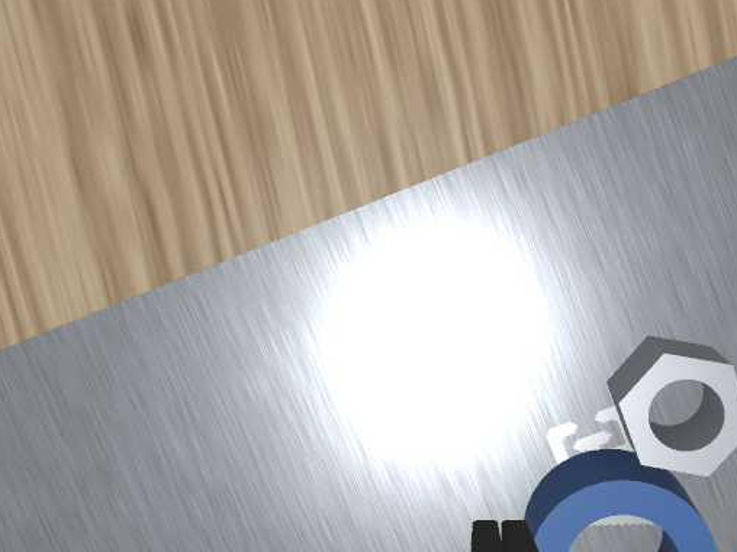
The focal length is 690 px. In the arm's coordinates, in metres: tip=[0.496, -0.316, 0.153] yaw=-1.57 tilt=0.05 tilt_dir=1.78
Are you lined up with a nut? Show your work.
Nut: at (700, 431)
Where the gripper would land: (488, 409)
Offset right in the image: about 0.059 m
Offset up in the image: about -0.002 m
Image right, in the arm's axes = (cos(yaw), sin(yaw)) = (cos(-1.57), sin(-1.57)) = (0.001, -1.000)
Image up, in the arm's axes = (-sin(yaw), cos(yaw)) = (1.000, 0.001)
Move = offset right * image right + offset up * image up = 0.059 * (0.001, -1.000) + (-0.002) * (1.000, 0.001) = (-0.002, -0.059) m
Goal = tip + move = (0.496, -0.316) + (-0.002, -0.059) = (0.494, -0.375) m
Distance to move = sqrt((-0.002)^2 + (-0.059)^2) = 0.059 m
Lined up (within 0.02 m)? 0.059 >= 0.02, so no
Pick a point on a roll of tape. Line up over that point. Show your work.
Roll of tape: at (612, 493)
Where the gripper would land: (488, 409)
Offset right in the image: about 0.033 m
Offset up in the image: about -0.015 m
Image right, in the arm's axes = (cos(yaw), sin(yaw)) = (cos(-1.57), sin(-1.57)) = (0.001, -1.000)
Image up, in the arm's axes = (-sin(yaw), cos(yaw)) = (1.000, 0.001)
Move = offset right * image right + offset up * image up = 0.033 * (0.001, -1.000) + (-0.015) * (1.000, 0.001) = (-0.015, -0.033) m
Goal = tip + move = (0.496, -0.316) + (-0.015, -0.033) = (0.481, -0.349) m
Distance to move = sqrt((-0.015)^2 + (-0.033)^2) = 0.036 m
Lined up to begin with (within 0.02 m)? 0.036 >= 0.02, so no
